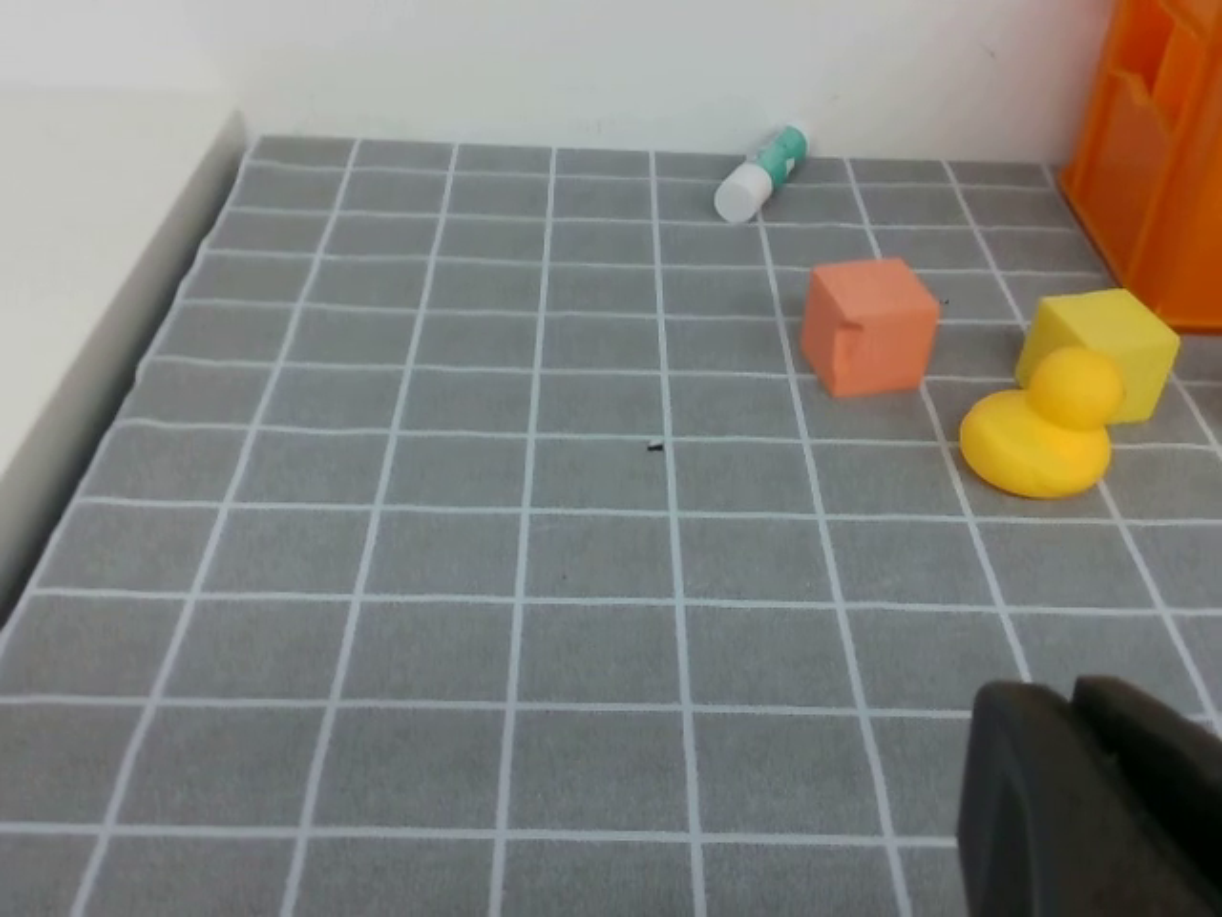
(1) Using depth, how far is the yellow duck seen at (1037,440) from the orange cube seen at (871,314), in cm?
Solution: 7.1 cm.
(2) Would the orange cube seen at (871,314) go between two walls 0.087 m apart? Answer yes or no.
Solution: Yes.
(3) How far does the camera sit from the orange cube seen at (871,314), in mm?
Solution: 410 mm.
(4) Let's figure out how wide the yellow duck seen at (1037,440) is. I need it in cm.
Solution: 5.2 cm.
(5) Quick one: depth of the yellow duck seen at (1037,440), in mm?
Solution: 384 mm.
